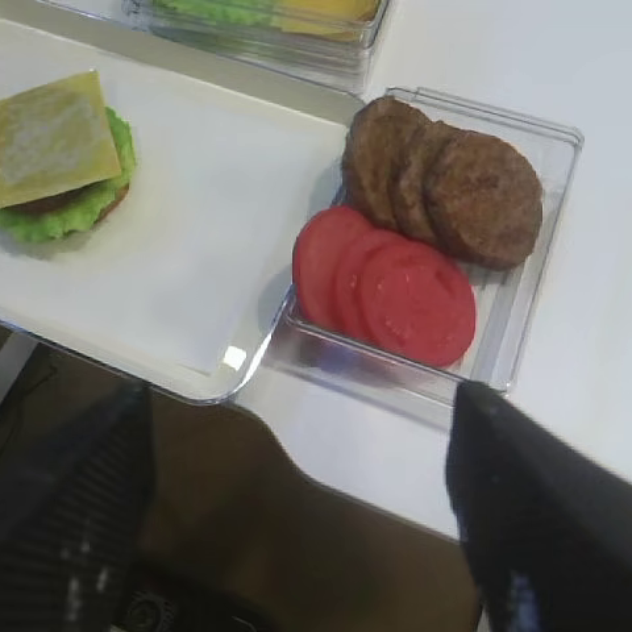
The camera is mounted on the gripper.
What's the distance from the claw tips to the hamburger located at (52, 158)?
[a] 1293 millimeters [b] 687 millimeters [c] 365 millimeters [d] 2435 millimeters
[c]
